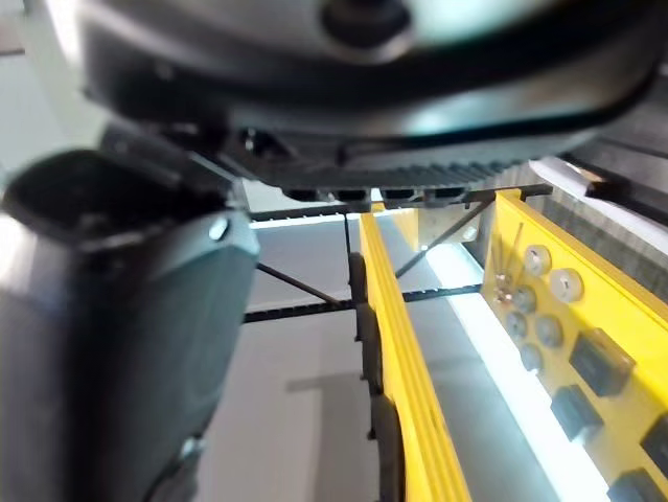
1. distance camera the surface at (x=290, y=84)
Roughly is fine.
It's 45 millimeters away.
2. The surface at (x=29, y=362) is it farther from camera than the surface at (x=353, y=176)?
No.
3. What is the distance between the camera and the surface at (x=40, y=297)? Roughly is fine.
Depth: 39 millimeters.
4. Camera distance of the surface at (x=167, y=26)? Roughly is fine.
Close to 41 millimeters.
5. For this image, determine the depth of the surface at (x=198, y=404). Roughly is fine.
65 millimeters.
